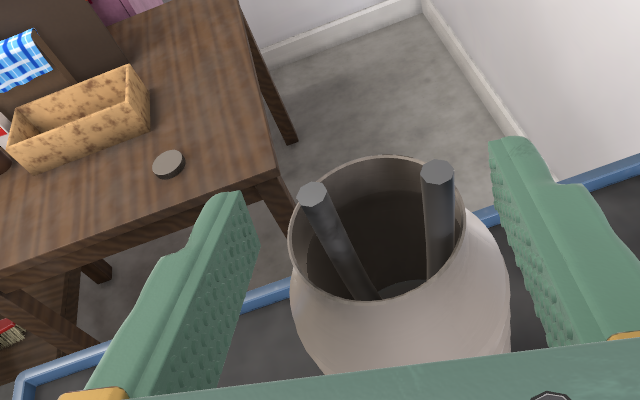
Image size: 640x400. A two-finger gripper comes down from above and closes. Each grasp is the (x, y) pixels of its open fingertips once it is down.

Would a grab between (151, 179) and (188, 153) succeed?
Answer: Yes

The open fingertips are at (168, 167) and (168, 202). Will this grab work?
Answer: No

